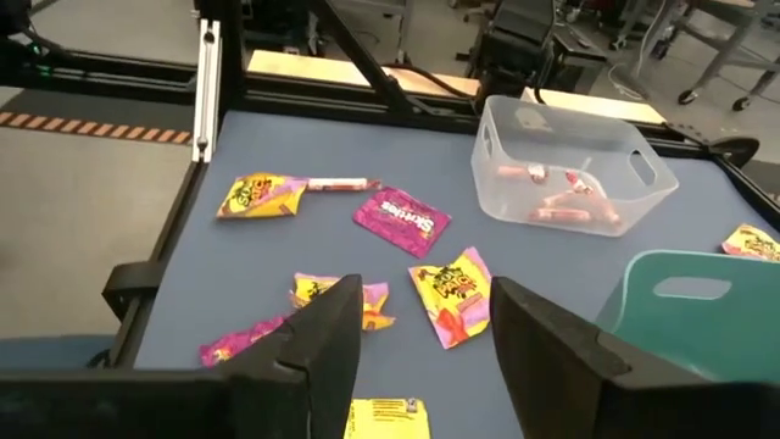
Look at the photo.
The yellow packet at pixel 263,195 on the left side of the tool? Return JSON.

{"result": true}

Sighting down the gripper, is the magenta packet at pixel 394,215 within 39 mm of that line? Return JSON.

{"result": false}

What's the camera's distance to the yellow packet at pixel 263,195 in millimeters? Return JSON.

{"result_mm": 376}

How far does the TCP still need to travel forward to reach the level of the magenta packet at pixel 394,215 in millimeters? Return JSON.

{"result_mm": 286}

